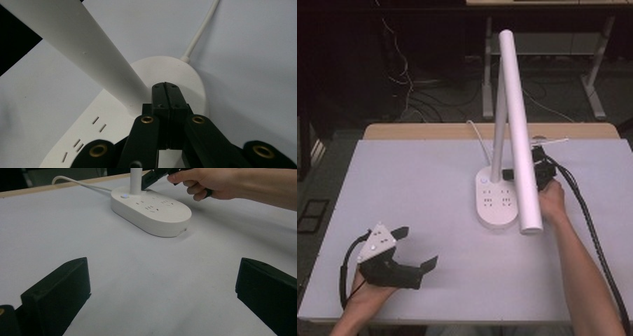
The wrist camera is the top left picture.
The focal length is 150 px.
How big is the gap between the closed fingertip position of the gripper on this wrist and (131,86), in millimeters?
25

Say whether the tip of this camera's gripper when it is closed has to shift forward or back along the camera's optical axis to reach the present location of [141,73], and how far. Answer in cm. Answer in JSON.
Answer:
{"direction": "forward", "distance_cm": 3.2}

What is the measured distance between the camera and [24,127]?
227mm

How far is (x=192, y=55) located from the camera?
0.564 ft

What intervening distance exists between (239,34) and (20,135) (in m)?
0.317

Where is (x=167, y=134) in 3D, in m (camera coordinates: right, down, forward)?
(0.009, 0.025, 0.076)

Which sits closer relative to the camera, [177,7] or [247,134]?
[247,134]

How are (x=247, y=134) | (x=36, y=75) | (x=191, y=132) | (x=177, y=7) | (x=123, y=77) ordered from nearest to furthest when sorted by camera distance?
(x=191, y=132)
(x=123, y=77)
(x=247, y=134)
(x=177, y=7)
(x=36, y=75)

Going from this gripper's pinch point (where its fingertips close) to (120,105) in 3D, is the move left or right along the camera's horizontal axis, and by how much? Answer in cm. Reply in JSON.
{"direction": "left", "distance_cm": 3.4}

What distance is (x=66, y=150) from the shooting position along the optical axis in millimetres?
133

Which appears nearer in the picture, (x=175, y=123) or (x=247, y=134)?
(x=175, y=123)

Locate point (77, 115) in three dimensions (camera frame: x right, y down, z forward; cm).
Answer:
(-9.0, 4.1, 19.4)

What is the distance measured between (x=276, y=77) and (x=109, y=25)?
261 millimetres

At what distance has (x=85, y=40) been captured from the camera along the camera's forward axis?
0.066 metres

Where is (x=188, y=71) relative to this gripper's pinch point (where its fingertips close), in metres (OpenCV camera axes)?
(0.025, -0.017, 0.013)

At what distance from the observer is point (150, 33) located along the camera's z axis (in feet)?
0.731

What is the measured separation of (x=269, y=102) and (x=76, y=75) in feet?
0.801

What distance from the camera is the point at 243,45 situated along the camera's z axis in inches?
5.95

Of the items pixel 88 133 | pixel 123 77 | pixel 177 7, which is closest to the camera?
pixel 123 77

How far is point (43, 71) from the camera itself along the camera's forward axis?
0.972 ft

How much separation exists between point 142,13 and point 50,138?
23.1 centimetres

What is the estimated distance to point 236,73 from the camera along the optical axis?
0.139 m

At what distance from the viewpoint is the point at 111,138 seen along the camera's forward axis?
120mm

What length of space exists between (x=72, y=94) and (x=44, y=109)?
5.4 centimetres

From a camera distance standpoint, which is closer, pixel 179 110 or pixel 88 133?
pixel 179 110

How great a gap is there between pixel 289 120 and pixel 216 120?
0.156 ft

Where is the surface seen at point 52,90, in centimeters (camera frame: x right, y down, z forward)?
(-15.7, 1.1, 24.9)
